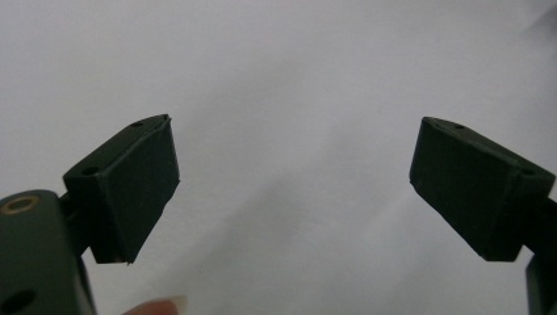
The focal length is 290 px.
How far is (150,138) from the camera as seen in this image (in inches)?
3.25

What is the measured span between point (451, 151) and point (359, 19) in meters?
0.147

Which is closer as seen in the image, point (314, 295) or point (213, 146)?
point (314, 295)

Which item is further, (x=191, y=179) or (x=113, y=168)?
(x=191, y=179)

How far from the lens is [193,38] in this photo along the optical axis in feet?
0.632

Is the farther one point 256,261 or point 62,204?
point 256,261

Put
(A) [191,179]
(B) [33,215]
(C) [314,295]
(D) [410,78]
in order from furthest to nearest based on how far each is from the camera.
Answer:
(D) [410,78], (A) [191,179], (C) [314,295], (B) [33,215]

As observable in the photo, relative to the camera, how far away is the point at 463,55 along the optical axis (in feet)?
0.586

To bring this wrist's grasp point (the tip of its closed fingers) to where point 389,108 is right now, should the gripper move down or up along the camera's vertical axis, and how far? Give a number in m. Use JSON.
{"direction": "up", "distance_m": 0.024}

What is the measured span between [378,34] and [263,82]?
84 mm

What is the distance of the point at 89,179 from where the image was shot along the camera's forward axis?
6.4 cm

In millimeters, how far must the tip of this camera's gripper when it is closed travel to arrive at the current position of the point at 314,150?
50

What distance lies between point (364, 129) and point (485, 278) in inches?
3.54

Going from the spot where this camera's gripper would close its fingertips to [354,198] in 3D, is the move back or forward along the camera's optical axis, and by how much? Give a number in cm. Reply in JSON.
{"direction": "forward", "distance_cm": 3.7}

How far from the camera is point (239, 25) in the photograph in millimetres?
196

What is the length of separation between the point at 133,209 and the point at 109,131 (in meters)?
0.112

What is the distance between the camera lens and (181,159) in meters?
0.156

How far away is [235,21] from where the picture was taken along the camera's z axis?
197 mm

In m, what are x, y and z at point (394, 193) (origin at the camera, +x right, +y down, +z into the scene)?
(0.059, 0.018, 0.145)

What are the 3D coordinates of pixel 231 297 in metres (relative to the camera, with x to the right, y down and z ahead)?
(-0.021, 0.063, 0.127)

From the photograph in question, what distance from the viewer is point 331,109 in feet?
0.545

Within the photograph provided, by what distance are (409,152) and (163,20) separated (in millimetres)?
185

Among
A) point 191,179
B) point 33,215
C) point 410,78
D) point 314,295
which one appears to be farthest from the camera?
point 410,78

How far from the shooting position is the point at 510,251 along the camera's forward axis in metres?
0.069

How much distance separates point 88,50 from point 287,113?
14.4 cm

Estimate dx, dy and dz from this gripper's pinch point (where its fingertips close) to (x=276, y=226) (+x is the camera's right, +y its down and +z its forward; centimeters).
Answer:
(-0.6, 3.8, 3.2)

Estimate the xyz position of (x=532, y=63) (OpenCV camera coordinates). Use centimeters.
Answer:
(15.6, -5.8, 17.4)
